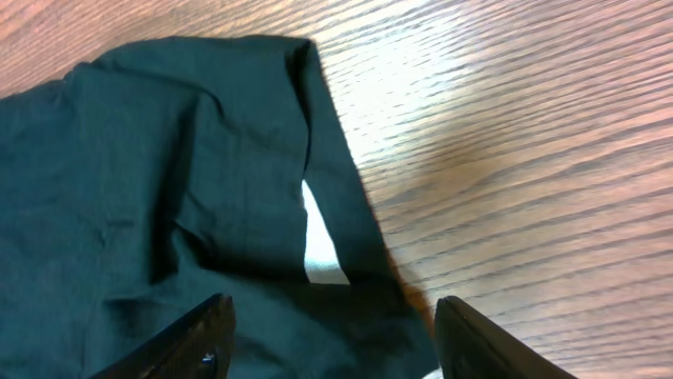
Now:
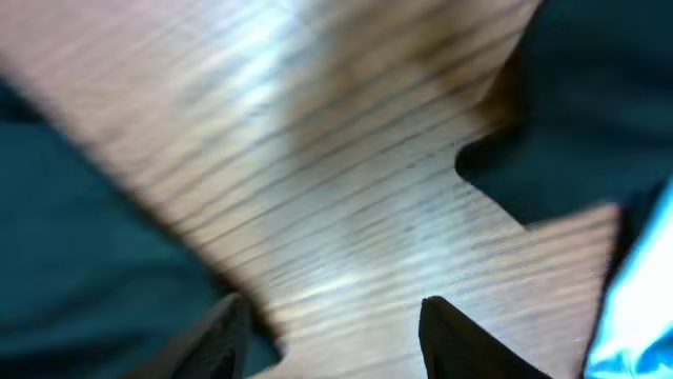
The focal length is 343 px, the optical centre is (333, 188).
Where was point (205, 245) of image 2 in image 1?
hidden
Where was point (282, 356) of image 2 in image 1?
out of view
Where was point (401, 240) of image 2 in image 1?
[646, 348]
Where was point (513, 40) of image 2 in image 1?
out of view
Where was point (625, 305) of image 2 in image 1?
out of view
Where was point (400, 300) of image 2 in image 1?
out of view
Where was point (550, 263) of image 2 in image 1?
out of view
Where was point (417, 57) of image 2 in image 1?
out of view
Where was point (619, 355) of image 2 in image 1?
out of view
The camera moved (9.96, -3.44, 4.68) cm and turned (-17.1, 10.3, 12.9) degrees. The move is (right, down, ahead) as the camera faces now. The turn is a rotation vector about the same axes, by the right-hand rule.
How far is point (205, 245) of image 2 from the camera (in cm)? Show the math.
Match in image 1: hidden, so can't triangulate
Estimated depth ≈ 16.4 cm
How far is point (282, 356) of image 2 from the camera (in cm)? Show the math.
Match in image 1: out of view, so can't triangulate
Estimated depth ≈ 20.5 cm
